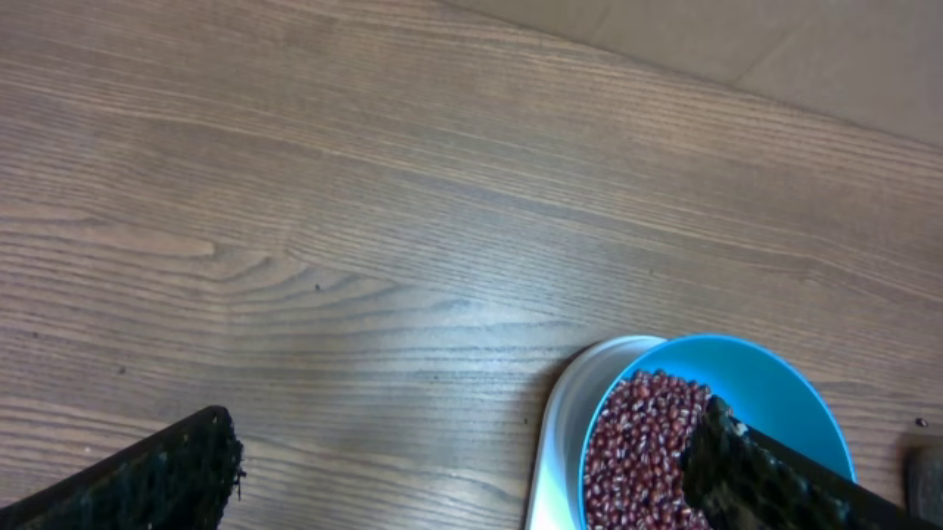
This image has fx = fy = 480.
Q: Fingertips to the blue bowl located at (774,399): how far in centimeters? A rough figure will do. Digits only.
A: 28
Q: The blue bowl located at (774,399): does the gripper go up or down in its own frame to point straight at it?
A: down
